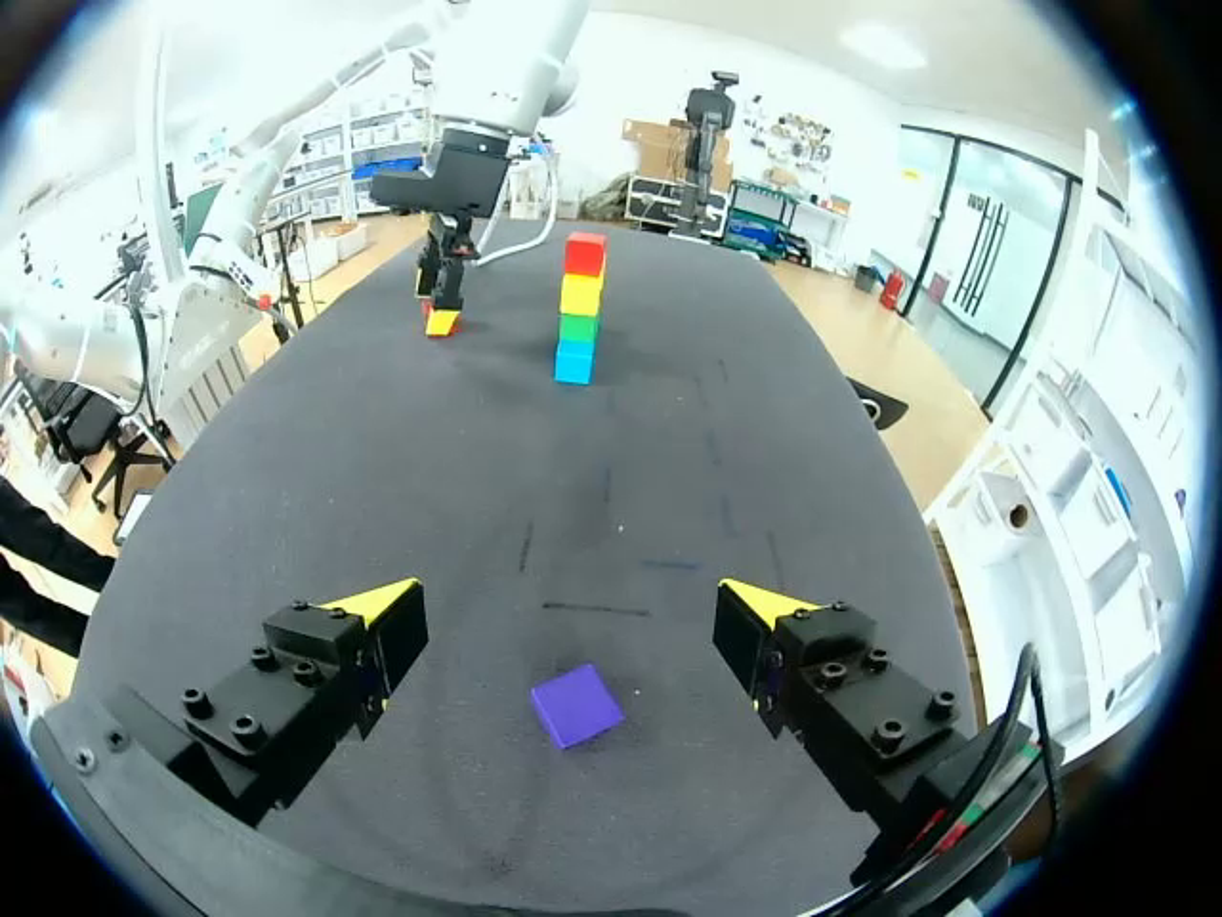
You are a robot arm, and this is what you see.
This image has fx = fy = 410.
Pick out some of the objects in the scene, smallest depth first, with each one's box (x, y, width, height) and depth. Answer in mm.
1. yellow block: [720, 579, 105, 51], 82 mm
2. yellow block: [319, 577, 103, 50], 87 mm
3. purple block: [531, 663, 93, 86], 143 mm
4. red block: [565, 231, 40, 46], 297 mm
5. yellow block: [559, 275, 44, 42], 314 mm
6. green block: [559, 315, 41, 27], 331 mm
7. blue block: [554, 352, 40, 34], 345 mm
8. cardboard box: [622, 120, 111, 71], 3180 mm

